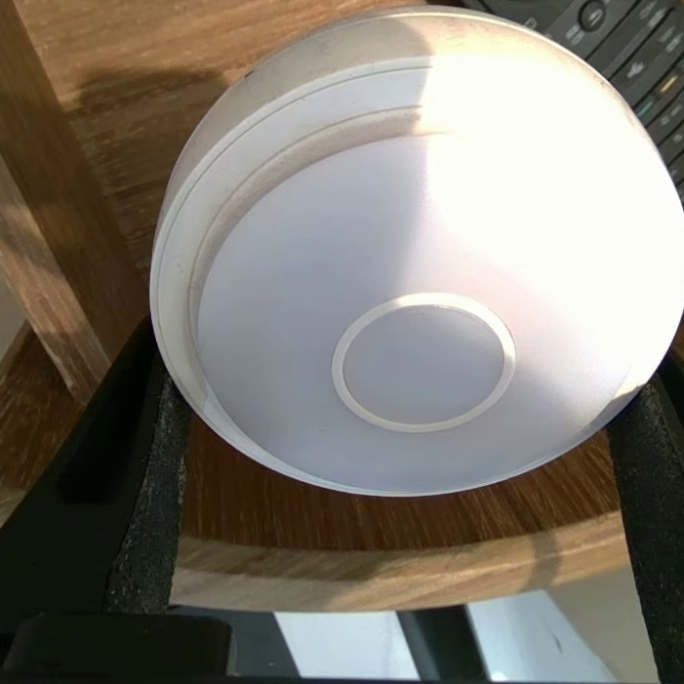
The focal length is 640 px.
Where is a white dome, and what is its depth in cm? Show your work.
Pixel: (425, 273)
Endpoints: (170, 372), (652, 142)
Size in the image = sqrt((652 - 170)^2 + (372 - 142)^2) = 534 px
Real size: about 7.4 cm
Distance from the camera = focal length * real size / size in the image = 640 * 7.4 / 534 = 8.9 cm
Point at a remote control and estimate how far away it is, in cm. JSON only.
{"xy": [683, 107], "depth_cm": 20.4}
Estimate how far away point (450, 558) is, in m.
0.161
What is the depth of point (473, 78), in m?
0.075
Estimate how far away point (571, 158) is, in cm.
7.6
